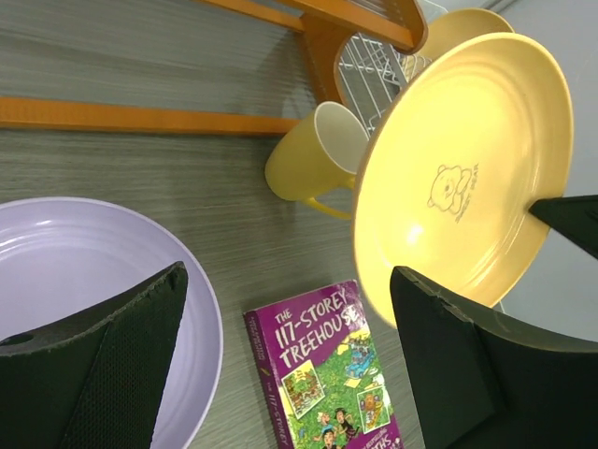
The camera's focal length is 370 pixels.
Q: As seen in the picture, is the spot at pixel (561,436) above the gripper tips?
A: no
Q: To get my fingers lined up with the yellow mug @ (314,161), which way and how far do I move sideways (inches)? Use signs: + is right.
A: +0.7
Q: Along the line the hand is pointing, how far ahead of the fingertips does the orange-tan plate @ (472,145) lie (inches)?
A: 4.8
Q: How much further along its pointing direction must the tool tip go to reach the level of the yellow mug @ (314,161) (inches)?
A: 7.5
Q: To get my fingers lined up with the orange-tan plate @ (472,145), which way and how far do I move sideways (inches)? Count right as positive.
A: +4.8
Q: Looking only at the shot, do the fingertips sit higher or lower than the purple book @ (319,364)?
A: higher
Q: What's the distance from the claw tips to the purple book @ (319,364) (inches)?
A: 9.3
